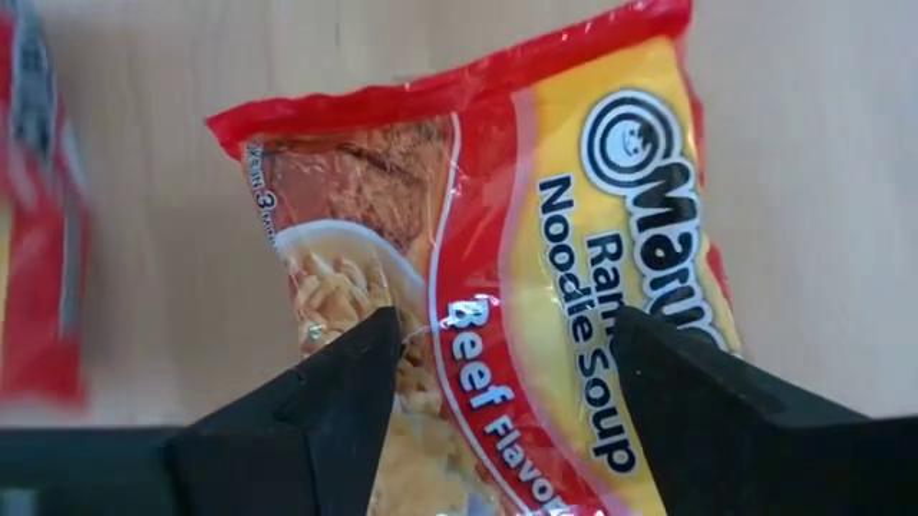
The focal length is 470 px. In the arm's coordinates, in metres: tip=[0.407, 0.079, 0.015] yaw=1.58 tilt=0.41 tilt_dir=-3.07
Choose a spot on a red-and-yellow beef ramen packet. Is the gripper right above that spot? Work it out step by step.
Red-and-yellow beef ramen packet: at (502, 273)
Going straight down, the gripper lands at: (502, 337)
Offset right in the image ≈ -0.001 m
Offset up in the image ≈ 0.015 m
Image right, in the arm's axes = (cos(yaw), sin(yaw)) = (cos(1.58), sin(1.58)) = (-0.009, 1.000)
Image up, in the arm's axes = (-sin(yaw), cos(yaw)) = (-1.000, -0.009)
Move = offset right * image right + offset up * image up = -0.001 * (-0.009, 1.000) + 0.015 * (-1.000, -0.009) = (-0.015, -0.001) m
Goal = tip + move = (0.407, 0.079) + (-0.015, -0.001) = (0.392, 0.078) m
Distance to move = sqrt((-0.015)^2 + (-0.001)^2) = 0.015 m
Lined up (within 0.02 m)? 0.015 < 0.02, so yes
